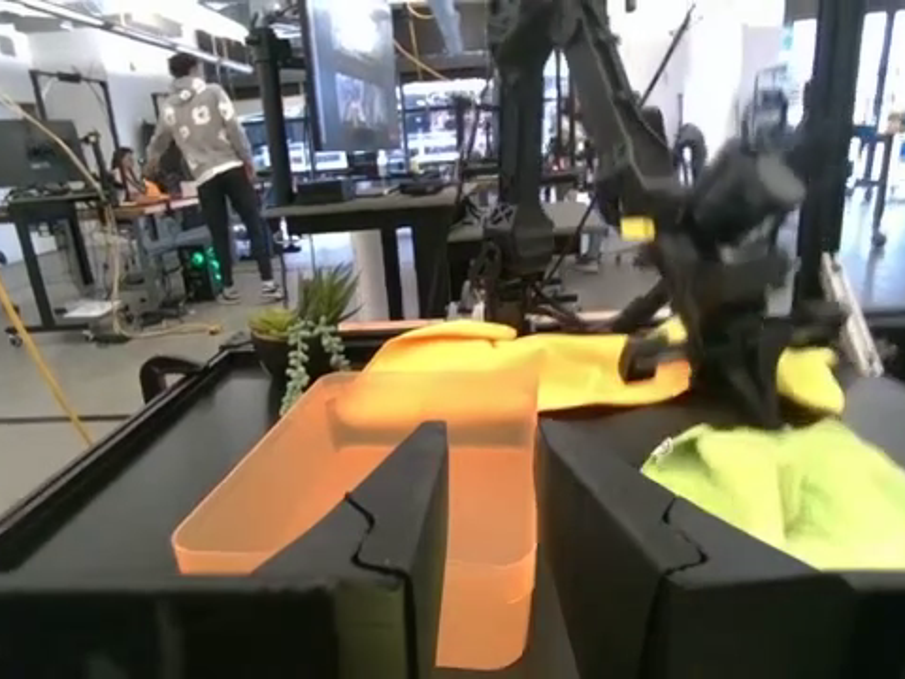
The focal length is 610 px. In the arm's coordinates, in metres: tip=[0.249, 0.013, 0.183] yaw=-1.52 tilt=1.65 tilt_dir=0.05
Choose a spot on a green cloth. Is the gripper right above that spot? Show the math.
Green cloth: pixel (798, 483)
Spot straight below the gripper: below the image
Offset right in the image ~ 0.230 m
Offset up in the image ~ 0.281 m
Image right, in the arm's axes = (cos(yaw), sin(yaw)) = (cos(-1.52), sin(-1.52)) = (0.051, -0.999)
Image up, in the arm's axes = (-sin(yaw), cos(yaw)) = (0.999, 0.051)
Move = offset right * image right + offset up * image up = 0.230 * (0.051, -0.999) + 0.281 * (0.999, 0.051) = (0.292, -0.215) m
Target = tip + move = (0.249, 0.013) + (0.292, -0.215) = (0.541, -0.202) m
Distance to move = sqrt(0.292**2 + (-0.215)**2) = 0.363 m
Lined up (within 0.02 m)? 0.363 >= 0.02, so no
